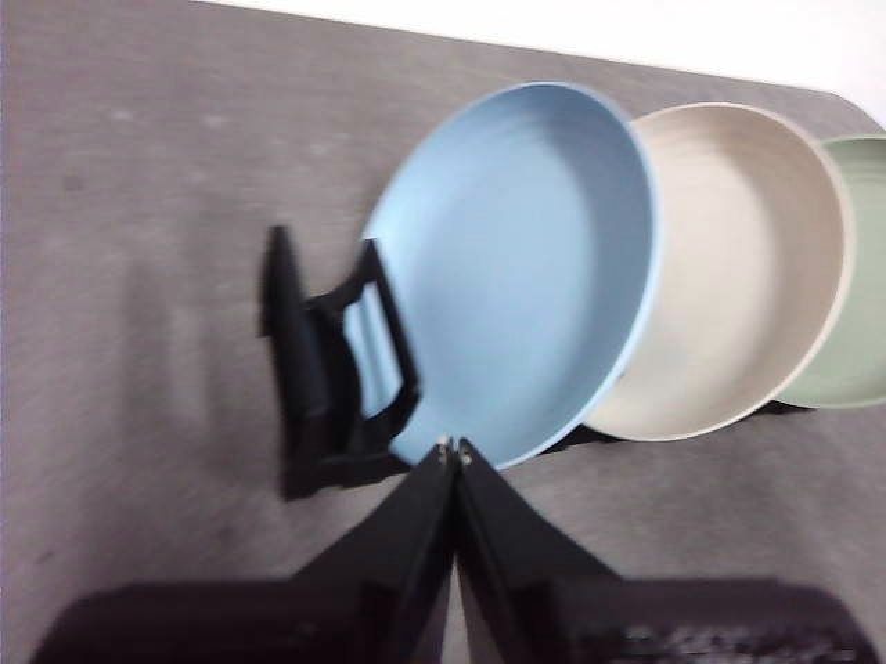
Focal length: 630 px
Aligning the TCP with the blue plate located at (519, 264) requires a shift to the right.
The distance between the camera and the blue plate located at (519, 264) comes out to 33 centimeters.
